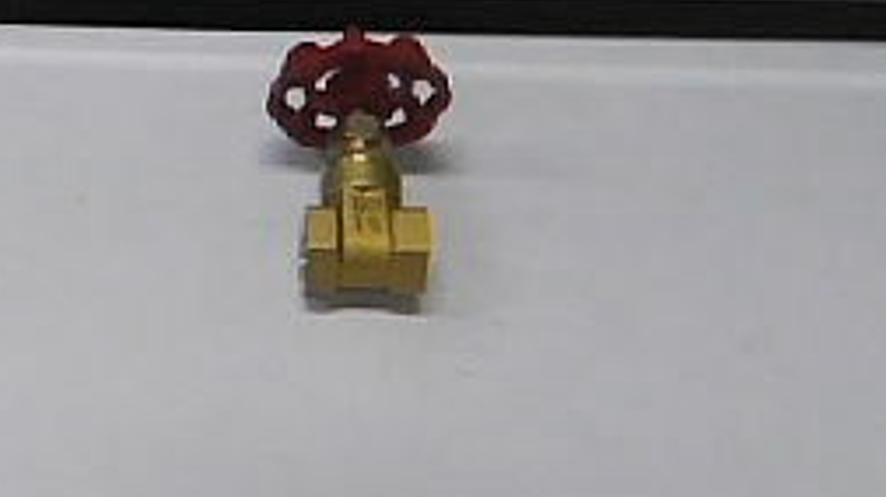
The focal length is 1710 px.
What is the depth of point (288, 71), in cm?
49.2
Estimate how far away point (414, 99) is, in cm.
49.5
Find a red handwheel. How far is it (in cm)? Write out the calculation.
Position in the image: (355, 75)
Endpoints: (270, 89), (445, 83)
Size in pixels = √((445 − 270)² + (89 − 83)²) = 175 px
Actual size ≈ 5.0 cm
Distance from the camera = focal length × actual size / size in pixels = 1710 × 5.0 / 175 = 48.9 cm
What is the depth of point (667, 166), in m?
0.514
